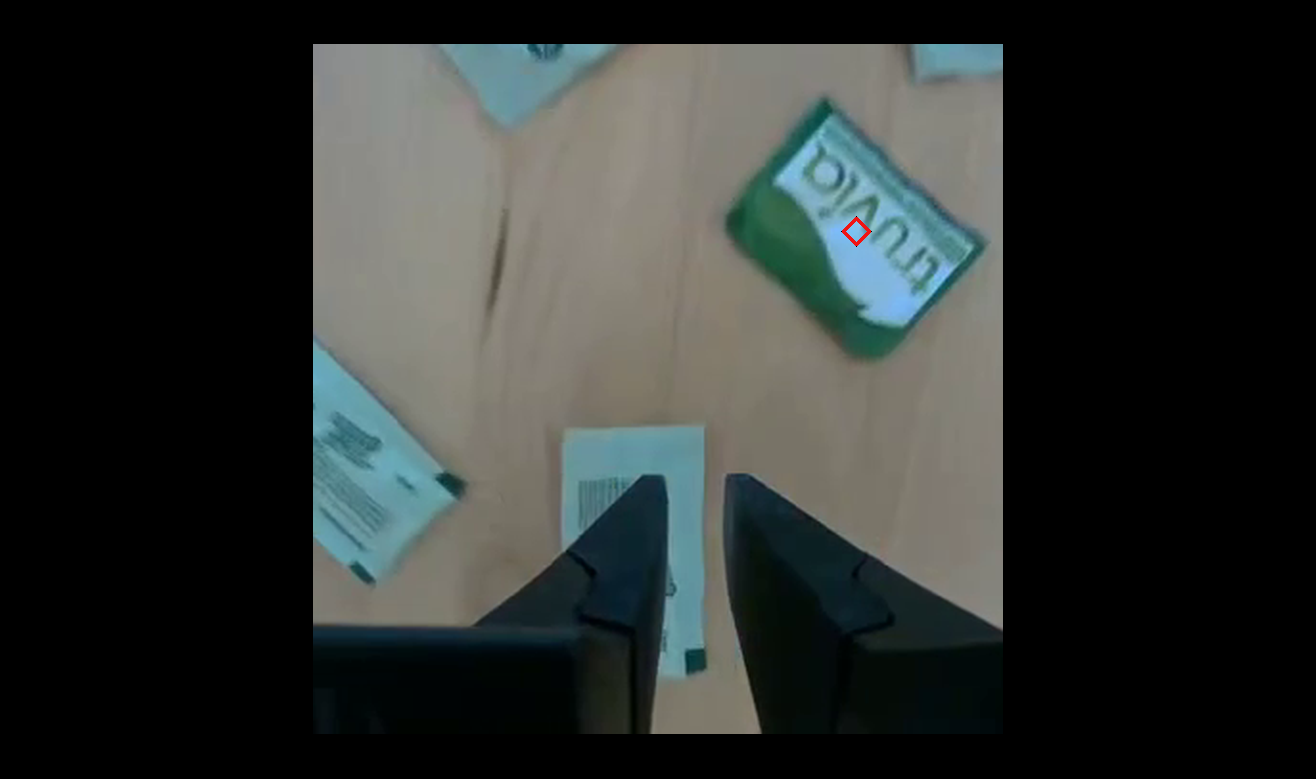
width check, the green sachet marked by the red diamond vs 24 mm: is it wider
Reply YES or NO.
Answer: YES.
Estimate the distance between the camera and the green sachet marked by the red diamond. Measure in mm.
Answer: 145
